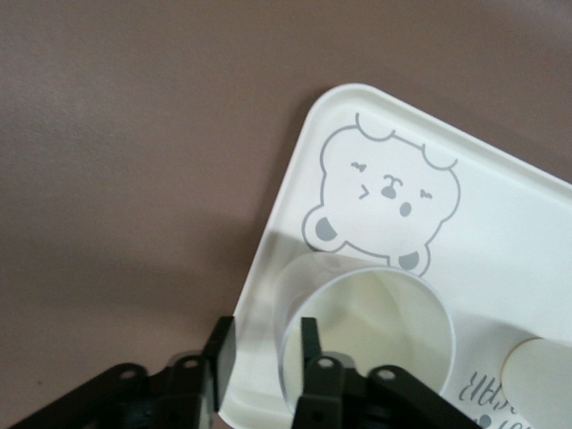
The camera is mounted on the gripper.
* **farther of the tray at (509, 215) and the cup at (384, 313):** the tray
* **the spot at (351, 229) z-depth:** 8.5 inches
* **closest between the spot at (358, 154) and the spot at (409, 363):** the spot at (409, 363)
* **camera range to the spot at (231, 25):** 7.7 inches
* **farther from lens, the spot at (550, 322) or the spot at (31, 271):** the spot at (550, 322)
